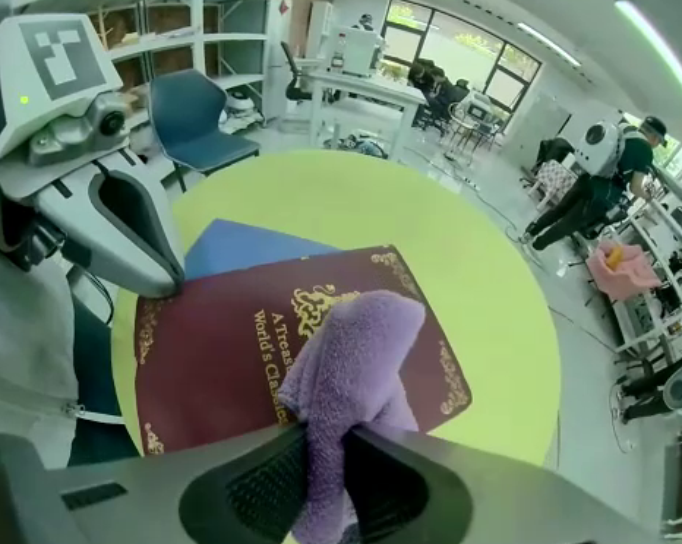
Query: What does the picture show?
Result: A gripper holds a purple cloth over a maroon book on a round yellow-green table in a busy indoor workspace.
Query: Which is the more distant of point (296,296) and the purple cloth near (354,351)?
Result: Point (296,296).
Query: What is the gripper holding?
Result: The gripper is holding a purple cloth.
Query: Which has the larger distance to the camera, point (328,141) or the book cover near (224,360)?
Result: Point (328,141).
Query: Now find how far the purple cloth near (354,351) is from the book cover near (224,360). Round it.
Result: Around 9 cm.
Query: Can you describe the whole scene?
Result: A wide-angle view shows a round yellow-green table with a maroon, gold-decorated book lying over something flat and blue, and a purple cloth held in a gripper's jaws above it. Another gripper with a black-and-white marker is at the left, near a blue chair and shelves. Behind are desks, large windows and a person in dark clothes wearing a white backpack-like device.
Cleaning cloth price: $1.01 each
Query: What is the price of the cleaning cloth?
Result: The cleaning cloth costs $1.01 each.
